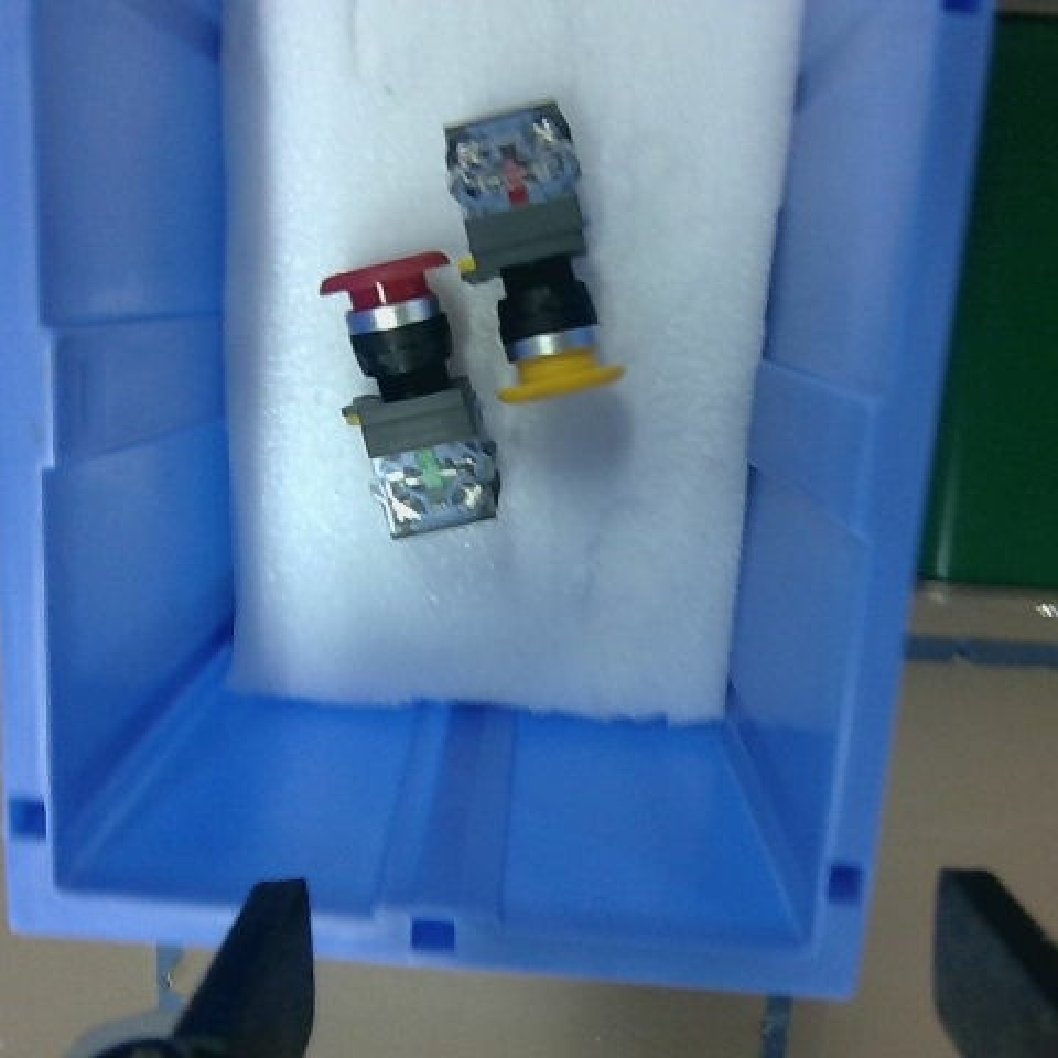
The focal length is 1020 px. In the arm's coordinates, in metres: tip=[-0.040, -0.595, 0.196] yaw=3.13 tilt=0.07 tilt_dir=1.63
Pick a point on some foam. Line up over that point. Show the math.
Foam: pixel (585, 600)
Where the gripper would land: (573, 613)
Offset right in the image: about 0.004 m
Offset up in the image: about 0.004 m
Image right, in the arm's axes = (cos(yaw), sin(yaw)) = (cos(3.13), sin(3.13)) = (-1.000, 0.012)
Image up, in the arm's axes = (-sin(yaw), cos(yaw)) = (-0.012, -1.000)
Move = offset right * image right + offset up * image up = 0.004 * (-1.000, 0.012) + 0.004 * (-0.012, -1.000) = (-0.004, -0.004) m
Goal = tip + move = (-0.040, -0.595) + (-0.004, -0.004) = (-0.044, -0.599) m
Length of the move = sqrt((-0.004)^2 + (-0.004)^2) = 0.006 m
Lined up to begin with (within 0.02 m)? 0.006 < 0.02, so yes
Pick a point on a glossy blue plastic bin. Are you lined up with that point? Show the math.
Glossy blue plastic bin: pixel (457, 836)
Where the gripper would land: (573, 613)
Offset right in the image: about -0.034 m
Offset up in the image: about -0.044 m
Image right, in the arm's axes = (cos(yaw), sin(yaw)) = (cos(3.13), sin(3.13)) = (-1.000, 0.012)
Image up, in the arm's axes = (-sin(yaw), cos(yaw)) = (-0.012, -1.000)
Move = offset right * image right + offset up * image up = -0.034 * (-1.000, 0.012) + (-0.044) * (-0.012, -1.000) = (0.035, 0.044) m
Goal = tip + move = (-0.040, -0.595) + (0.035, 0.044) = (-0.005, -0.551) m
Length of the move = sqrt(0.035^2 + 0.044^2) = 0.056 m
Lined up (within 0.02 m)? 0.056 >= 0.02, so no
